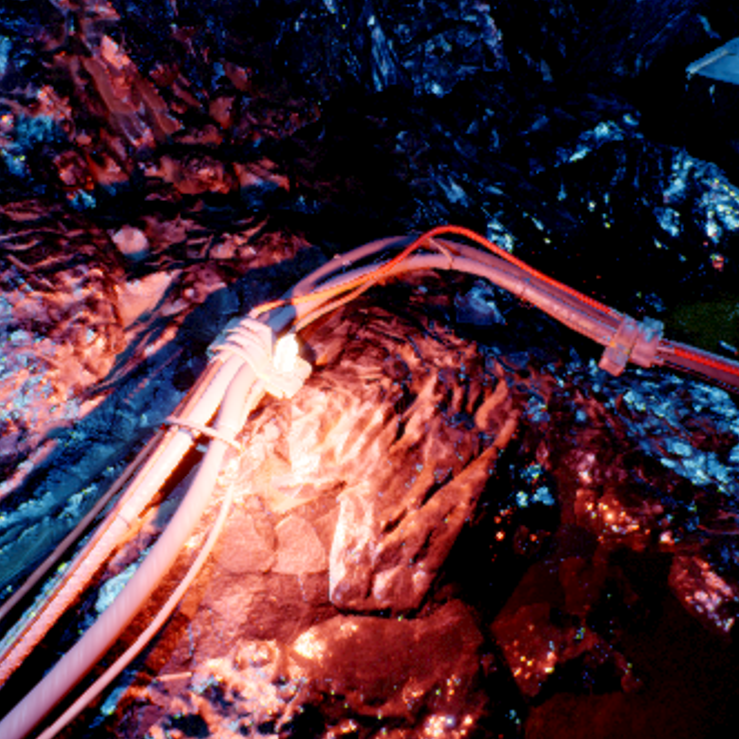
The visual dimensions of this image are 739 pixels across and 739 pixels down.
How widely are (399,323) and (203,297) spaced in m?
0.86

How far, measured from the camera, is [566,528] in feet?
9.57

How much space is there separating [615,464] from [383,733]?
148cm

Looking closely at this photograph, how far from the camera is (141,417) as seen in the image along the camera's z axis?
2.71 m

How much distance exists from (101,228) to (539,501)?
2.20m

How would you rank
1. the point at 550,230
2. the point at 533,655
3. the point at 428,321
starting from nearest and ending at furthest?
1. the point at 533,655
2. the point at 428,321
3. the point at 550,230

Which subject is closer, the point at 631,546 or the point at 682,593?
the point at 682,593

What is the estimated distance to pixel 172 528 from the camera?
2.21 m

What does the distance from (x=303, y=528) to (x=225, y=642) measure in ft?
1.52

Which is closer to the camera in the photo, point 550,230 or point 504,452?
point 504,452

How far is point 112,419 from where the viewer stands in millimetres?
2666

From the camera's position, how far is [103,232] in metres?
3.06

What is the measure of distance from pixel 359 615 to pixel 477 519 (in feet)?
1.87

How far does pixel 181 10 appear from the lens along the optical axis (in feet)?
11.4

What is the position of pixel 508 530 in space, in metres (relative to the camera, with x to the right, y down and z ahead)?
(0.52, 0.61, 2.79)

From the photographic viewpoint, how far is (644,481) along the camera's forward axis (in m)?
2.96

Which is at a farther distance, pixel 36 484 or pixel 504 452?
pixel 504 452

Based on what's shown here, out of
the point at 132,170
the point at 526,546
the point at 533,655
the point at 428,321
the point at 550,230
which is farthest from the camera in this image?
the point at 550,230

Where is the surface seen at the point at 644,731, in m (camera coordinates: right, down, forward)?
(0.82, 1.08, 2.25)

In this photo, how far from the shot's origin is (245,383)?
2.68 meters

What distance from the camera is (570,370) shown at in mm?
3338

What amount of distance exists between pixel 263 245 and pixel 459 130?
2027mm

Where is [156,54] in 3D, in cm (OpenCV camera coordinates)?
(-105, -156, 339)
